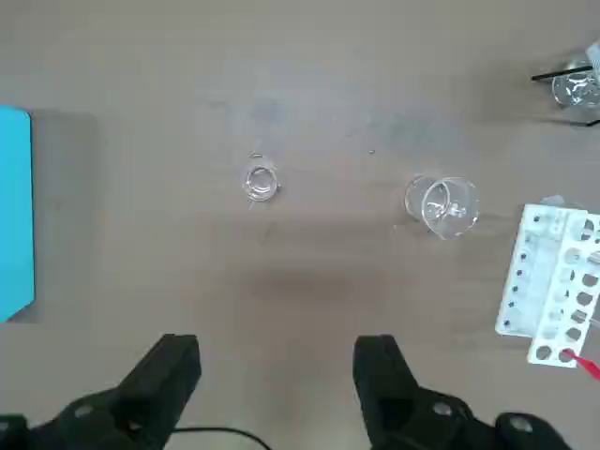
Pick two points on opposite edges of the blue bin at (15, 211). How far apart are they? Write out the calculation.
Physical size ≈ 30.6 cm
Opposite edges: (17, 108), (17, 314)
Size in the image = 314 - 108 = 206 px
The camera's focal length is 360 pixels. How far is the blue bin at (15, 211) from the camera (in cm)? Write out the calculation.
Depth = focal length * physical size / size in the image = 360 * 30.6 / 206 = 53.5 cm
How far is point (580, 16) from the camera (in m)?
0.515
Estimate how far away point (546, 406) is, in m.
0.636
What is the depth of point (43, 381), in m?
0.617
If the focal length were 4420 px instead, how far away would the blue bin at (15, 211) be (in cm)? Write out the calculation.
Depth = focal length * physical size / size in the image = 4420 * 30.6 / 206 = 656.6 cm
